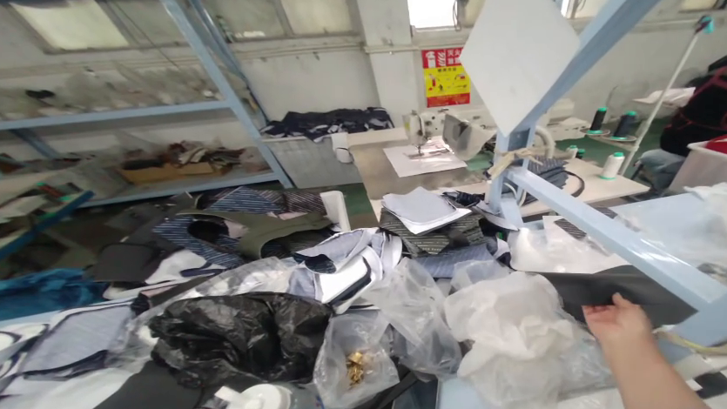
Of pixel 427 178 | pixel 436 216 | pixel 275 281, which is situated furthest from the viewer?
pixel 427 178

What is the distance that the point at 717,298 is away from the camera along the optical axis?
0.709 ft

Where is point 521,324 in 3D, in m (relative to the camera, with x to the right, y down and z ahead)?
(0.252, 0.261, 0.377)

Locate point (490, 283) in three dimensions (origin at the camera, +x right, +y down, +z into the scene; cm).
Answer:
(22.5, 18.9, 44.3)

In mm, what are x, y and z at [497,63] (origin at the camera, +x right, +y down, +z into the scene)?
(270, -375, 564)

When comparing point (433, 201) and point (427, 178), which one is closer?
point (433, 201)

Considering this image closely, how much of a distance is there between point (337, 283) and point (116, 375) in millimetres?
530

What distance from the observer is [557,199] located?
20.11 inches

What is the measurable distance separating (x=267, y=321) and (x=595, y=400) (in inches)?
22.19

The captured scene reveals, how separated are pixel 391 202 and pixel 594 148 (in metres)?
1.373

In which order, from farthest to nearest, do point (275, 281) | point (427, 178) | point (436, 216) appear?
point (427, 178), point (275, 281), point (436, 216)

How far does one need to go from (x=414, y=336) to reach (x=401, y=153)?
4.478 ft

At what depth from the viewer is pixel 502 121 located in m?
0.583

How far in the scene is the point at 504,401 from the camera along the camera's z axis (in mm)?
334

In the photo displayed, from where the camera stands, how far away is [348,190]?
3.416 meters

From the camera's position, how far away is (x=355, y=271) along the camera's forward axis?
1.834ft

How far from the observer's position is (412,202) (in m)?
0.655

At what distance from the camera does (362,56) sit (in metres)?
3.032

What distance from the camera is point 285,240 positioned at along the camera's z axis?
1.105 meters

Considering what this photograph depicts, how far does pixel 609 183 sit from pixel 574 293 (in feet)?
3.070

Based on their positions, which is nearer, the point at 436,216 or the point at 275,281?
the point at 436,216

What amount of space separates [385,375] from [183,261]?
35.22 inches
